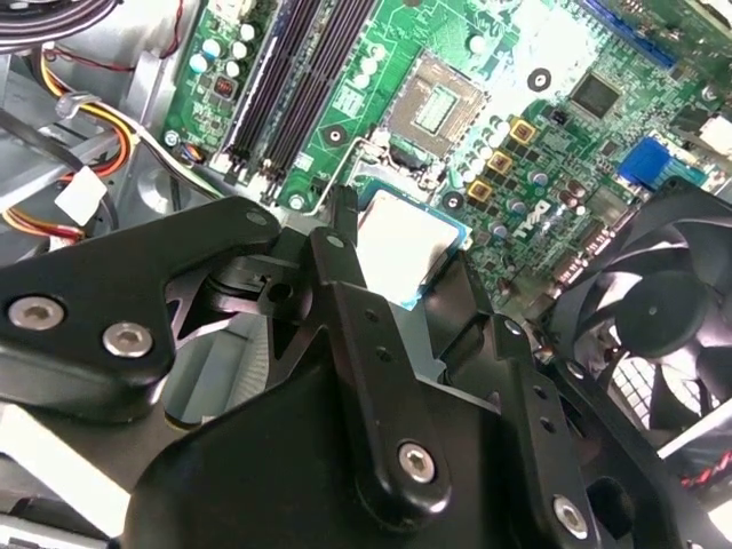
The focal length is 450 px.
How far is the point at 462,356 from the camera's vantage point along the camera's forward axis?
0.409 ft

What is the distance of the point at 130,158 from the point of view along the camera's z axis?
24.7cm

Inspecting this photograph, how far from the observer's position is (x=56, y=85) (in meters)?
0.20

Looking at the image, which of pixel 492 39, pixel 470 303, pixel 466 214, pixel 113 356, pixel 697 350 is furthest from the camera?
pixel 466 214

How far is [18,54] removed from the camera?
0.18 meters

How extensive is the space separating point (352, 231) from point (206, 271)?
1.81 inches

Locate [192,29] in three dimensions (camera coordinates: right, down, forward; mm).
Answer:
(-83, -117, 215)

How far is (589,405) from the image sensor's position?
0.350ft

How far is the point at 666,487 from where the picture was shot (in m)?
0.09

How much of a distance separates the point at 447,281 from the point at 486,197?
11.5cm

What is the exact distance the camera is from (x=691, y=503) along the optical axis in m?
0.09

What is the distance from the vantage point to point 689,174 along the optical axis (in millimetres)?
218

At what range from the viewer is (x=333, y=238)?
4.52 inches

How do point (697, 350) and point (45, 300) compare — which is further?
point (697, 350)

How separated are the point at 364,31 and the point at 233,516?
0.701ft

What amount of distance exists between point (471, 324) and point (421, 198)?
13.6cm

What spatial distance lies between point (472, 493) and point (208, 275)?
69 mm

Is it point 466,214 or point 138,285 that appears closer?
point 138,285

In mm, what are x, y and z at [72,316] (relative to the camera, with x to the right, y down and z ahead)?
(-42, 6, 64)

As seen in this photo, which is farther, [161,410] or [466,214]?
[466,214]

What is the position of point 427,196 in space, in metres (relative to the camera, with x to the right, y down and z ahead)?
(0.034, -0.042, 0.250)

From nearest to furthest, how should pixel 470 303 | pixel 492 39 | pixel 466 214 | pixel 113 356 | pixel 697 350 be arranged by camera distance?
pixel 113 356 → pixel 470 303 → pixel 697 350 → pixel 492 39 → pixel 466 214

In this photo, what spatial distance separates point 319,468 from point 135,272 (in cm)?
4.5
